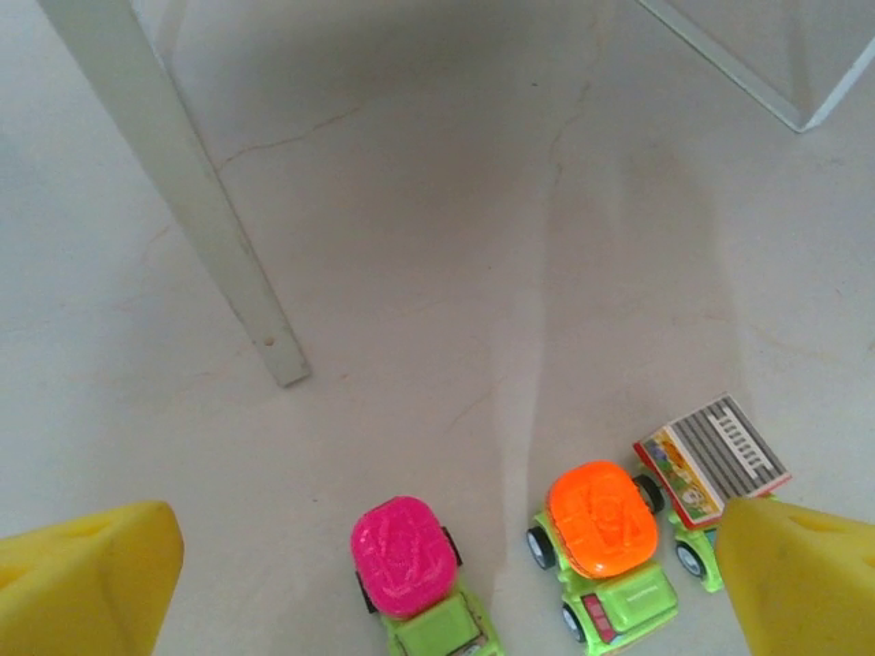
If every pixel's y is replaced by the image height minus y, which side of the grey-topped truck at (x=711, y=465) does the pink-topped truck at (x=404, y=561) land on, right or left? left
Which would survive longer if the image were gradually cropped from the right: the pink-topped truck at (x=404, y=561) or the orange-topped truck at (x=602, y=526)? the pink-topped truck
Of the gripper's right or left sides in the wrist camera view, which one has the grey-topped truck at (x=711, y=465)? right
Which way should the orange-topped truck at (x=602, y=526) slide to reach the nearer side edge of the photo, left or right? right
